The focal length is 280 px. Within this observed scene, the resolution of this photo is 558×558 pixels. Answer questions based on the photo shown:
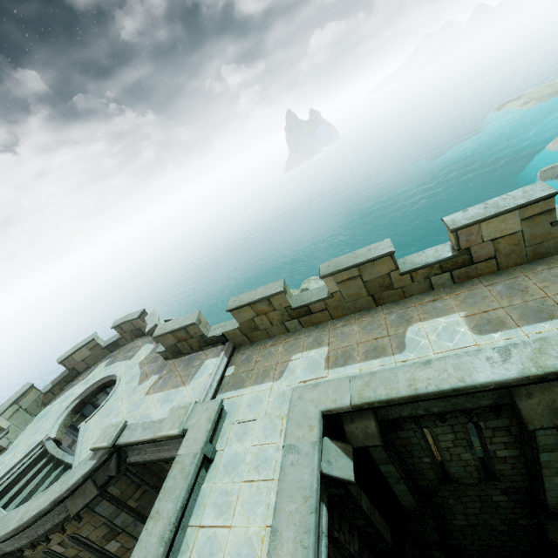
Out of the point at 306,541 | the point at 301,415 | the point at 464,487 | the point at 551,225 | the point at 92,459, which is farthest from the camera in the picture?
the point at 92,459

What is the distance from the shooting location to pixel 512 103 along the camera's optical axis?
72562 millimetres

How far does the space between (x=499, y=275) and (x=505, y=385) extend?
400 centimetres

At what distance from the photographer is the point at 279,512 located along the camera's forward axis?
5.00 m

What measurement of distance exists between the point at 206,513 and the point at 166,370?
6627mm

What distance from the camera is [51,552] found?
375 inches

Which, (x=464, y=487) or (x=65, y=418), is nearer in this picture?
(x=464, y=487)

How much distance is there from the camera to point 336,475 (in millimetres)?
5508

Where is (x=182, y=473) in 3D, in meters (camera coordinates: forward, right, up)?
(6.77, -2.34, -4.73)

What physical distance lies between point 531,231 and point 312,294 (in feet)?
20.2

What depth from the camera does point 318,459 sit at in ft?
18.0

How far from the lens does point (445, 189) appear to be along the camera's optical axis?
65812mm

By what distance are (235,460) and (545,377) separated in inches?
265

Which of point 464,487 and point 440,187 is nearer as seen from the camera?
point 464,487

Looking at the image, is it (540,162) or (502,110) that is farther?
(502,110)

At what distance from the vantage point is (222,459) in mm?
7242

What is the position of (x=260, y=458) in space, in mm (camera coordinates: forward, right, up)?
(6738, -453, -4327)

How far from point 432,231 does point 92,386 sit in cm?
6605

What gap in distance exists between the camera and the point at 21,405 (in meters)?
14.4

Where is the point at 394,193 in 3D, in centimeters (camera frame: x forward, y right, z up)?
(7519, 3113, 2314)

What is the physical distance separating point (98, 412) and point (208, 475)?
24.9 ft

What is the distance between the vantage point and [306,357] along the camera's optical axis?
29.0ft

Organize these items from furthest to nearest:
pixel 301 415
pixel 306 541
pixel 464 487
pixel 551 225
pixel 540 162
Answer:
pixel 540 162 > pixel 464 487 > pixel 551 225 > pixel 301 415 > pixel 306 541
